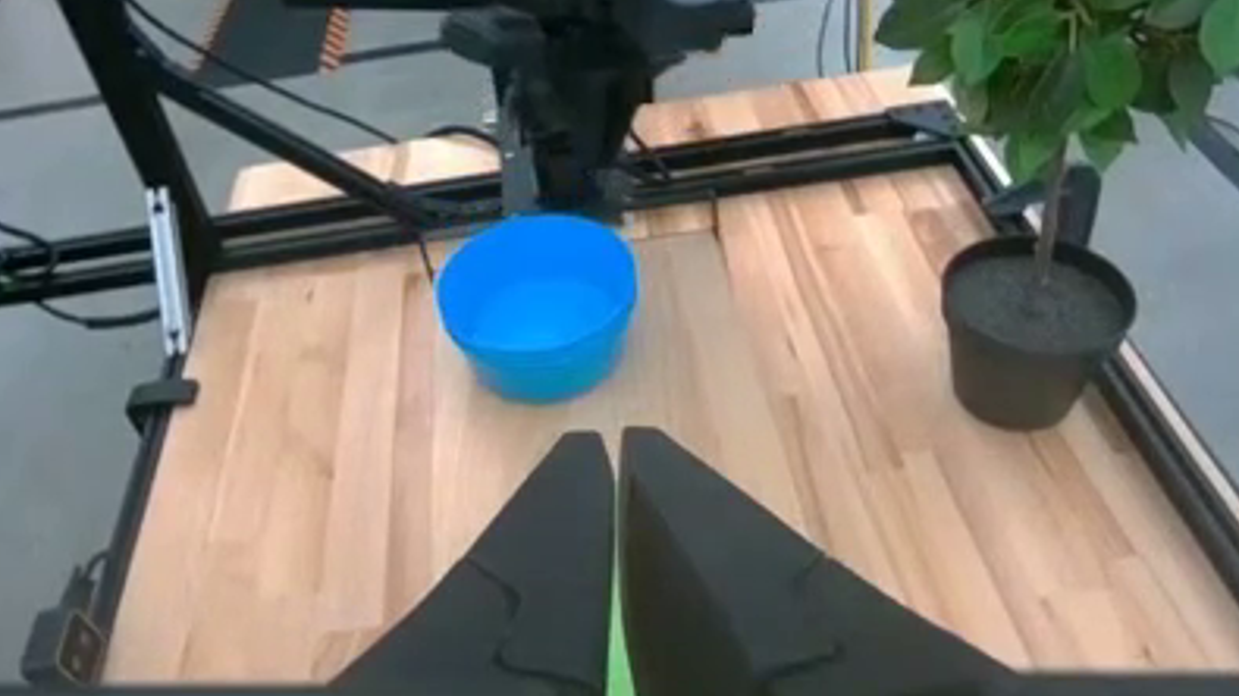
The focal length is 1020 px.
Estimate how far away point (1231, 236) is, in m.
1.987
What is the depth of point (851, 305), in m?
0.838
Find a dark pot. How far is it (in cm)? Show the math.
Location: (1039, 333)
Edge pixels: (1038, 277), (1038, 427)
Span in the image = 427 - 277 = 150 px
True span ≈ 10.4 cm
Depth = focal length · true span / span in the image = 1020 · 10.4 / 150 = 70.7 cm
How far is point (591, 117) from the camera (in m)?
0.592
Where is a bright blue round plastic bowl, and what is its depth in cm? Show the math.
Location: (537, 286)
Edge pixels: (440, 307), (632, 307)
Span in the image = 632 - 440 = 192 px
True span ≈ 11.5 cm
Depth = focal length · true span / span in the image = 1020 · 11.5 / 192 = 61.1 cm
